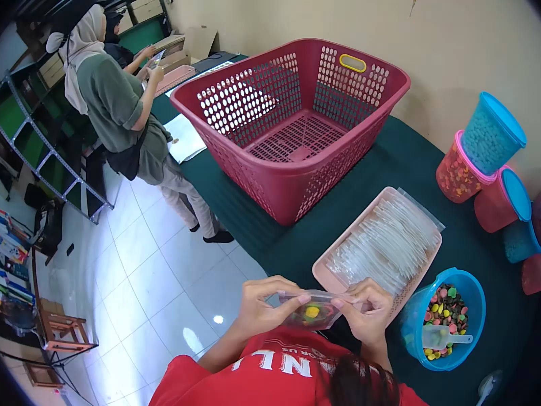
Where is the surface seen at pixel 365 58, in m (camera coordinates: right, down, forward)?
(0.296, -0.449, 0.482)

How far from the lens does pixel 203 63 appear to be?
116.8 cm

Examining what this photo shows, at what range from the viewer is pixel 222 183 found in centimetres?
62.2

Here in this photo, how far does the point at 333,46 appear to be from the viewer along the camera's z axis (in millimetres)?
531

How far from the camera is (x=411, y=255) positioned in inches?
16.05

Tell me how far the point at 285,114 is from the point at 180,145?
17.04 inches

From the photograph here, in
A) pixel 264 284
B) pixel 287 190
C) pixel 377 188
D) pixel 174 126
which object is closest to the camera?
pixel 264 284

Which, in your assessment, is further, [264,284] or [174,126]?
[174,126]

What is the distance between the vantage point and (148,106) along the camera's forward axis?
0.575 metres

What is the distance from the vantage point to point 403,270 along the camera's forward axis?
0.409 metres

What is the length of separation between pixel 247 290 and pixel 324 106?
730 millimetres

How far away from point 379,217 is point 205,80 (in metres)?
0.575

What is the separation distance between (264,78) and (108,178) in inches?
82.54

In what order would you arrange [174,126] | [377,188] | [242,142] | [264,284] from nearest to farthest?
1. [264,284]
2. [377,188]
3. [242,142]
4. [174,126]

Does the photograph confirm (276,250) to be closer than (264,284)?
No

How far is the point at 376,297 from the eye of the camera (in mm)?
214

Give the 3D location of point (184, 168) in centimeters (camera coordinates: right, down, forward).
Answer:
(-31.4, -12.4, 70.4)

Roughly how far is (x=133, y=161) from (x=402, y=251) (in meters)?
0.941

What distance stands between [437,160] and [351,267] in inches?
22.23

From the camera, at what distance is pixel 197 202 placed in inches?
44.22

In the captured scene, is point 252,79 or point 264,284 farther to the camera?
point 252,79

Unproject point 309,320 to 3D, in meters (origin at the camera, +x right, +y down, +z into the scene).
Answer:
(0.058, 0.179, 0.275)

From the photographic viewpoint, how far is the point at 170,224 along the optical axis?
1.497 meters
